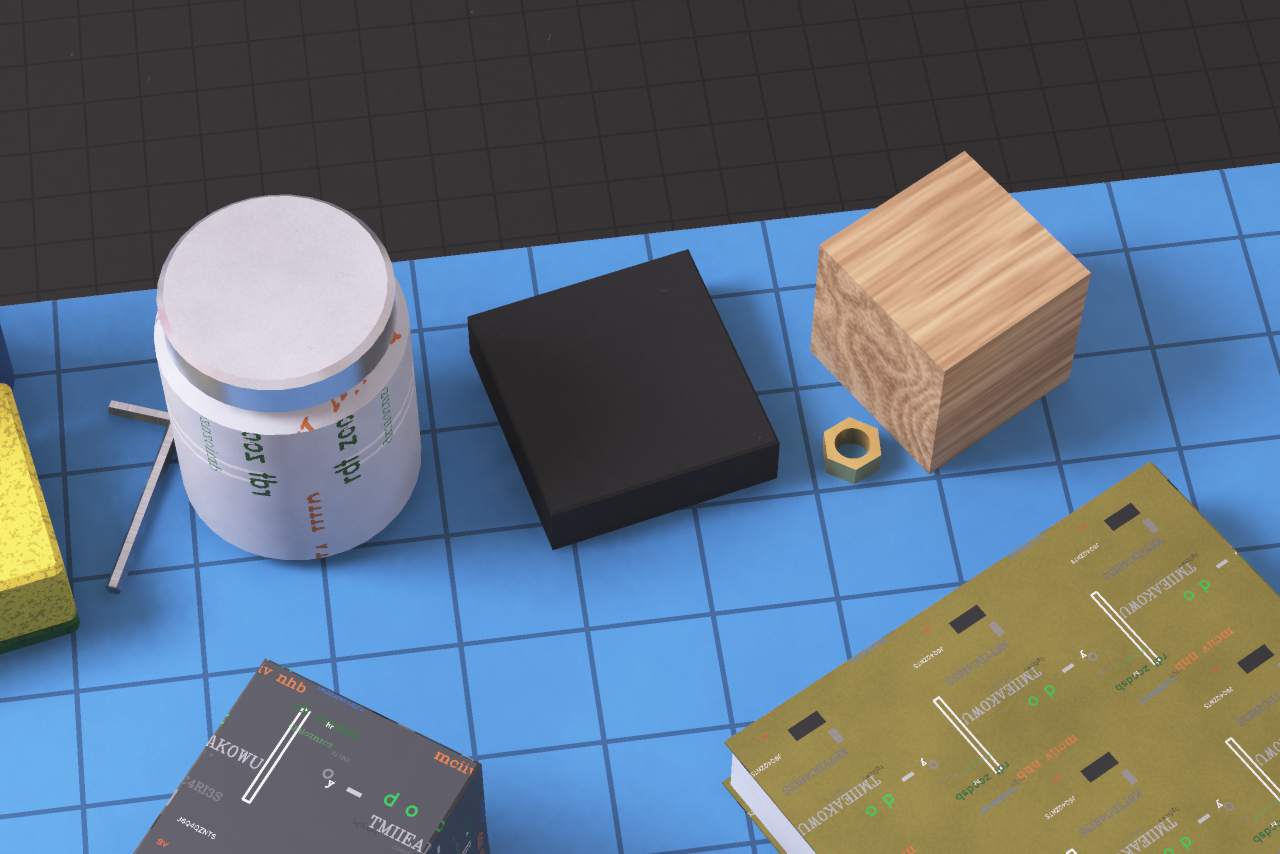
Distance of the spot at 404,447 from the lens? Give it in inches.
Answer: 37.3
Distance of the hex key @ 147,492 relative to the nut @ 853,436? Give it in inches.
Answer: 8.3
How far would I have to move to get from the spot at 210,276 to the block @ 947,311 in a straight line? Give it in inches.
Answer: 8.3
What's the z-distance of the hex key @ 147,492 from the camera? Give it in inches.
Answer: 38.4
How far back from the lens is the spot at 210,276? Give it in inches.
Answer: 35.7
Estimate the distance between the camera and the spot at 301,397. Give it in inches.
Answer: 35.2
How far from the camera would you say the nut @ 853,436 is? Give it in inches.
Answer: 38.8
